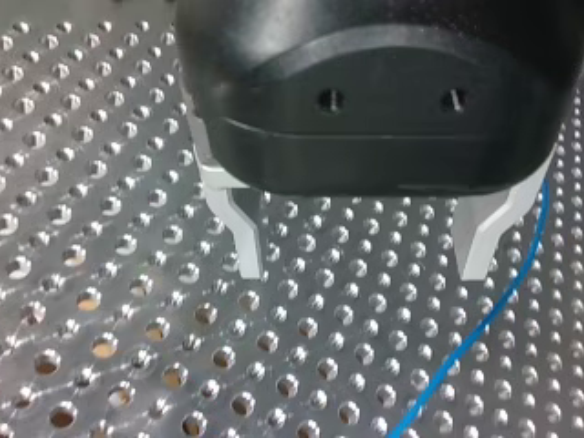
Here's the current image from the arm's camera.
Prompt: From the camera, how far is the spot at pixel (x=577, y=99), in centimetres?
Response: ~42.7 cm.

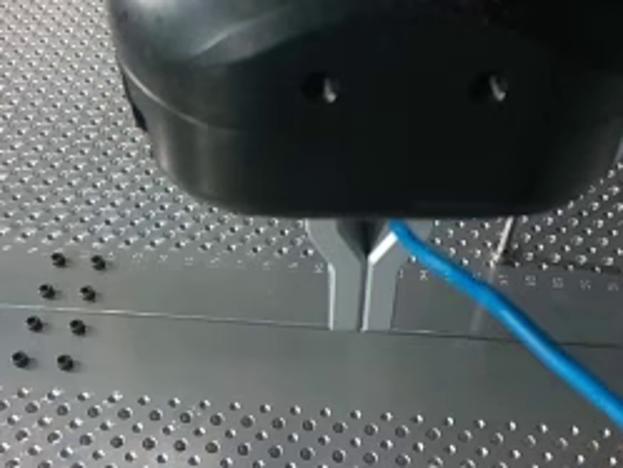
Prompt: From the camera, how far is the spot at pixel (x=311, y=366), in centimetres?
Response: ~51.5 cm.

